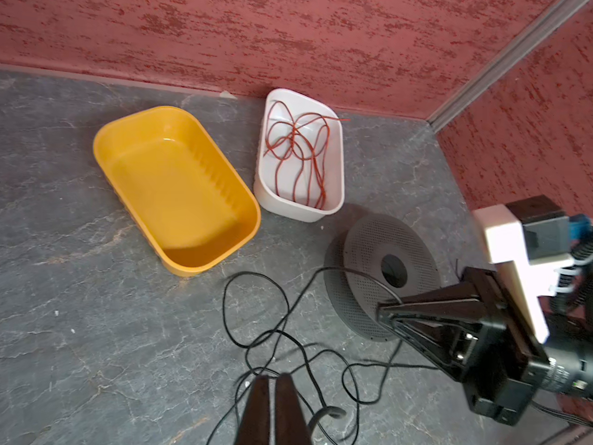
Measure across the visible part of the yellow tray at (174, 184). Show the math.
Physical size ≈ 24.7 cm
Opposite edges: (129, 115), (227, 256)
Apparent size = √((227 - 129)² + (256 - 115)²) = 172 px
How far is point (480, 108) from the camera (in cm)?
82.3
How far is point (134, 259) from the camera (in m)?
0.449
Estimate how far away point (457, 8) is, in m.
0.607
